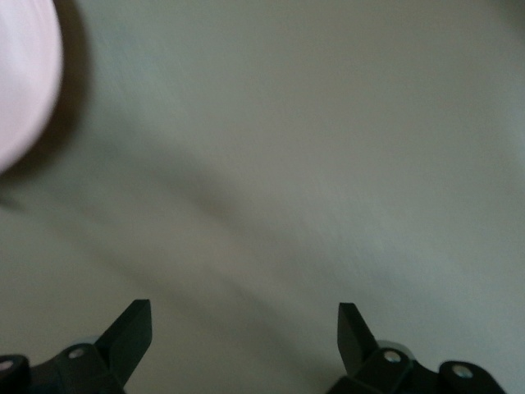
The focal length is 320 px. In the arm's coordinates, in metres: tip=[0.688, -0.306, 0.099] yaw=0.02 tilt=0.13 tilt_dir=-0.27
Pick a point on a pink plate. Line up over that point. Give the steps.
Pink plate: pixel (29, 30)
Going straight down, the gripper lands at: (237, 261)
Gap right in the image ≈ -0.135 m
Gap up in the image ≈ 0.172 m
Image right, in the arm's axes = (cos(yaw), sin(yaw)) = (cos(0.02), sin(0.02)) = (1.000, 0.020)
Image up, in the arm's axes = (-sin(yaw), cos(yaw)) = (-0.020, 1.000)
Move = gap right × image right + gap up × image up = -0.135 × (1.000, 0.020) + 0.172 × (-0.020, 1.000) = (-0.138, 0.169) m
New position = tip + move = (0.688, -0.306) + (-0.138, 0.169) = (0.550, -0.137) m
Distance to move = √((-0.138)² + 0.169²) = 0.218 m
Already lined up (within 0.02 m)? 0.218 ≥ 0.02, so no
